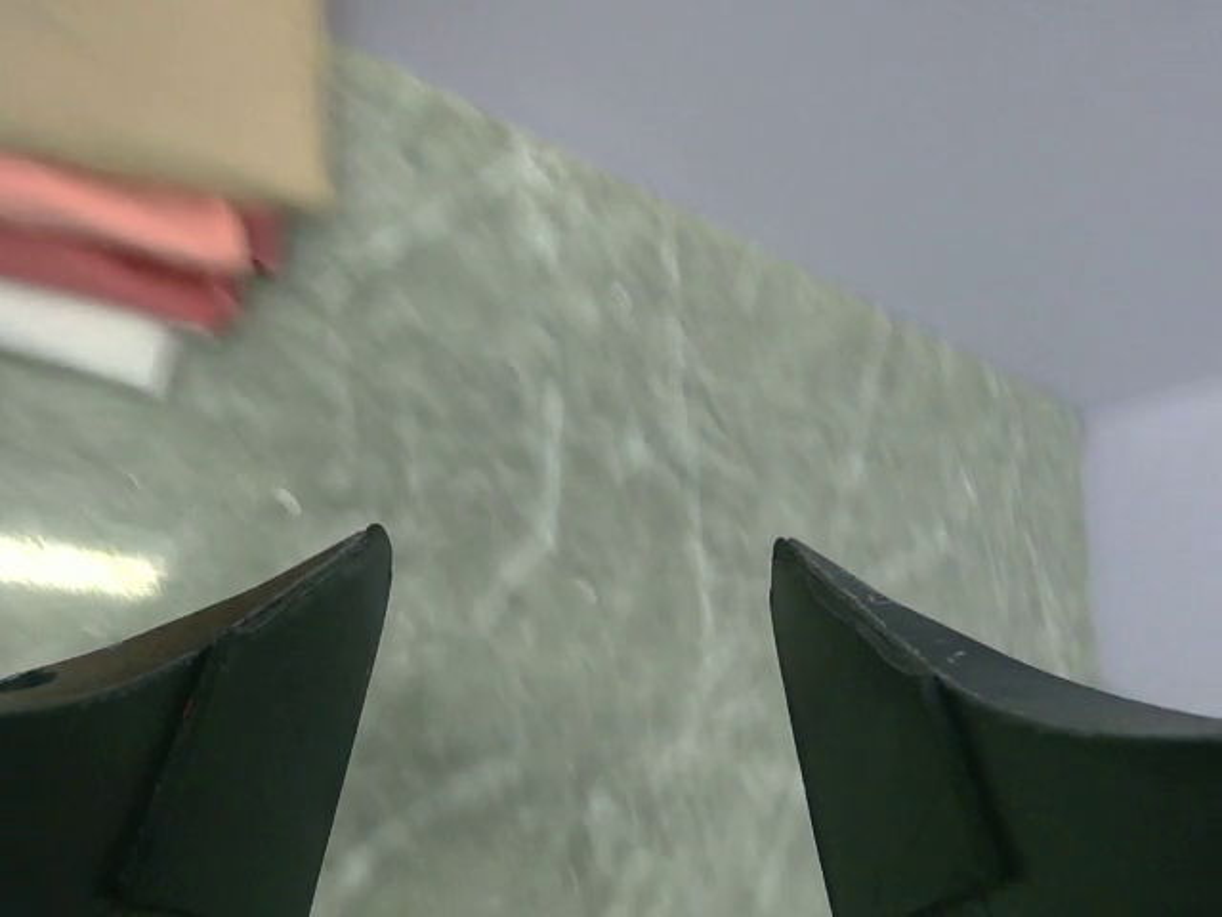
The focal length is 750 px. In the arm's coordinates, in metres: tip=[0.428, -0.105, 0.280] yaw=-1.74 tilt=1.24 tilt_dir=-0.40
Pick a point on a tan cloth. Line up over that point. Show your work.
Tan cloth: pixel (188, 94)
Spot straight below the gripper: (298, 625)
Error right in the picture ≈ -0.087 m
Error up in the picture ≈ 0.203 m
Picture right, in the arm's axes = (cos(yaw), sin(yaw)) = (cos(-1.74), sin(-1.74)) = (-0.168, -0.986)
Picture up, in the arm's axes = (-sin(yaw), cos(yaw)) = (0.986, -0.168)
Move = error right × picture right + error up × picture up = -0.087 × (-0.168, -0.986) + 0.203 × (0.986, -0.168) = (0.215, 0.052) m
Target = tip + move = (0.428, -0.105) + (0.215, 0.052) = (0.643, -0.053) m
Length of the move = √(0.215² + 0.052²) = 0.221 m
Lined up to begin with (within 0.02 m)? 0.221 ≥ 0.02, so no
